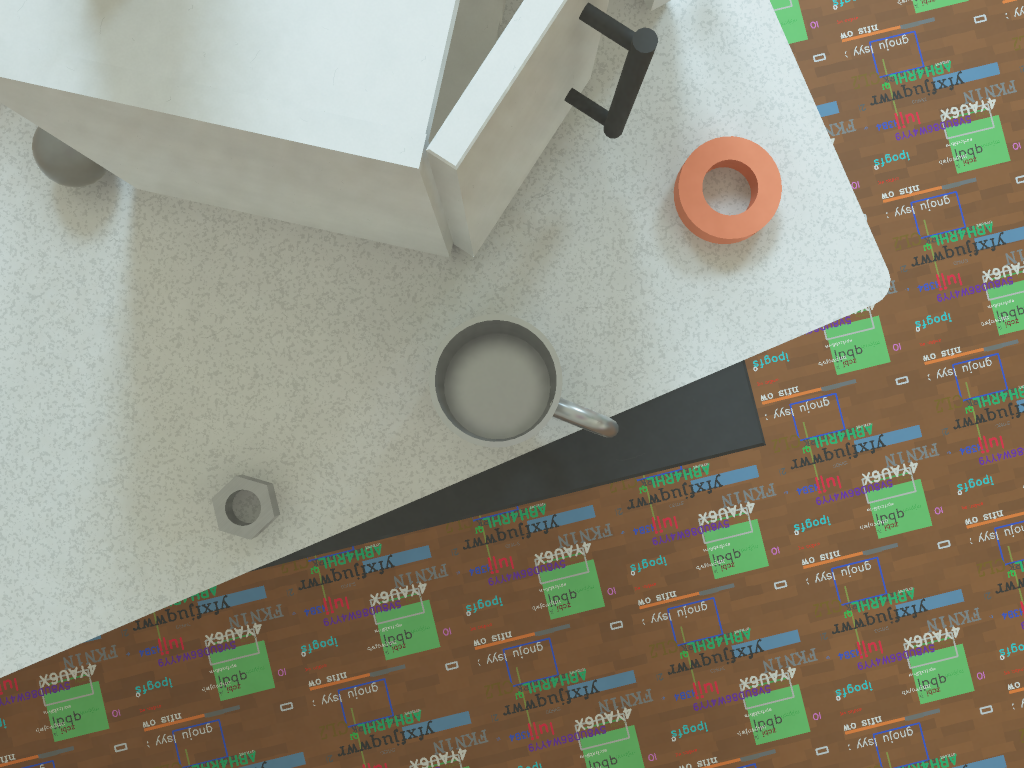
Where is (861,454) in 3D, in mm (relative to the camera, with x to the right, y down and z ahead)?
(420, 85, 1347)

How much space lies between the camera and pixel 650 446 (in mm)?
654

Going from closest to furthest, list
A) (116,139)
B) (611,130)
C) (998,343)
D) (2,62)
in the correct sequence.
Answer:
(2,62) < (116,139) < (611,130) < (998,343)

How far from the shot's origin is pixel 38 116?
49.2cm

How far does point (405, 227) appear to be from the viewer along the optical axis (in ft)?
1.90

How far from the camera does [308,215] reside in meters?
0.61

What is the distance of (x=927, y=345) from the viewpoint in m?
1.35

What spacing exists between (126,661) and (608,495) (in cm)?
60.8

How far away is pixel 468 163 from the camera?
1.456 ft

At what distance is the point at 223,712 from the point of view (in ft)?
4.37

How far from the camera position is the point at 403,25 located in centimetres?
42.8

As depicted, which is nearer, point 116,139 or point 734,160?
point 116,139

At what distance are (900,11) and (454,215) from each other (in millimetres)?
1032

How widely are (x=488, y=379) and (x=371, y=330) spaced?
2.93 inches

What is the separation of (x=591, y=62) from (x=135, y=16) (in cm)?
26.9

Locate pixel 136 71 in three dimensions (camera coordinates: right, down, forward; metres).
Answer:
(-0.143, -0.119, 0.427)

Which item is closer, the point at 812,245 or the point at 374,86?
the point at 374,86
